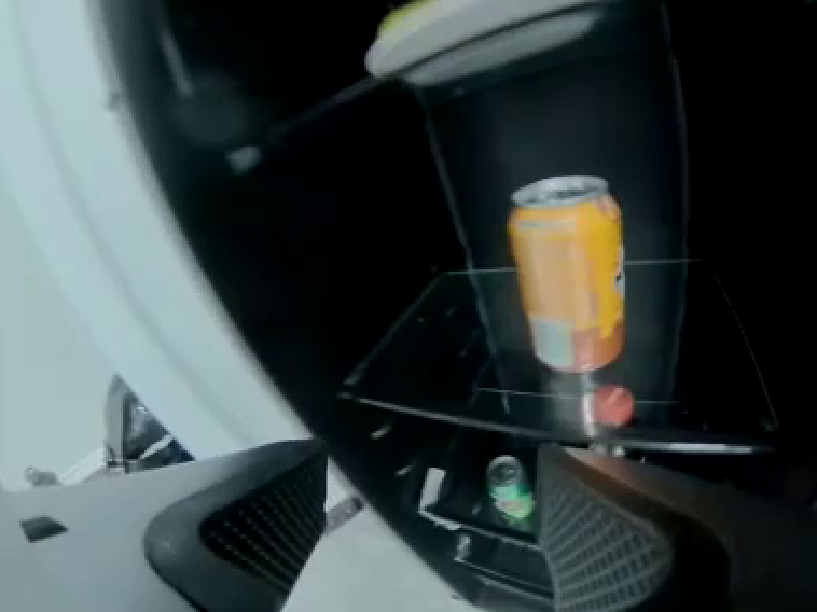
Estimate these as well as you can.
how wide would u say the orange can at (568, 276) is
Give it in centimetres. -> 6.4 cm
Depth reading at the orange can at (568, 276) (centimetres)? -> 17.8 cm
How far into the scene is the green cap at (509, 488), counting from the camera (centimetres)? -> 44.4 cm
